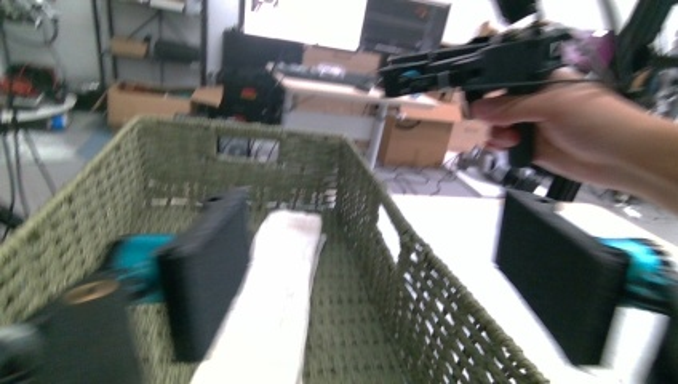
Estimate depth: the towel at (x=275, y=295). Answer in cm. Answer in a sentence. The distance between the camera and the towel at (x=275, y=295) comes out to 32.2 cm.
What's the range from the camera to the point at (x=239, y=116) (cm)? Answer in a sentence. The distance between the lens and the point at (x=239, y=116) is 288.9 cm.
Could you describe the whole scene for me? A green woven basket holding a long, pale folded cloth fills much of the foreground, with blurry black and teal gripper parts on either side. On the right, a hand reaches in holding a black handheld device. Behind them is a cluttered room with cardboard boxes, shelving, a table, cables and a bright screen or panel.
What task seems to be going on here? Handling a cloth in a basket
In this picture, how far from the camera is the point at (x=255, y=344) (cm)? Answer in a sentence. The point at (x=255, y=344) appears at a camera distance of 27.1 cm.
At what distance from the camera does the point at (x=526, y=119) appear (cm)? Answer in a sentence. The camera is separated from the point at (x=526, y=119) by 26.9 cm.
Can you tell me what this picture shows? A gripper's dark jaws are open around the side of a green woven basket with a pale folded cloth inside, while a person's hand holds a black device nearby.
